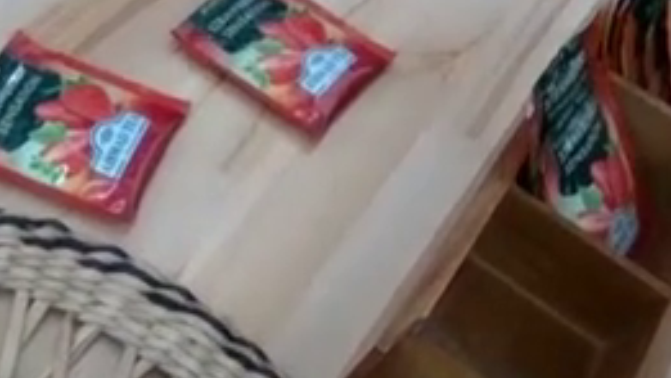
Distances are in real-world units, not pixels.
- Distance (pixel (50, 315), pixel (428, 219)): 0.151 m
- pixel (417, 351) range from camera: 0.232 m
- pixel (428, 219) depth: 0.336 m
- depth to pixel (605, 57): 0.336 m
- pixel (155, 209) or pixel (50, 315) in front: pixel (50, 315)
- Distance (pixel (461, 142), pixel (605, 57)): 0.062 m
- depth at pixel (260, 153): 0.329 m
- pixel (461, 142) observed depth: 0.365 m
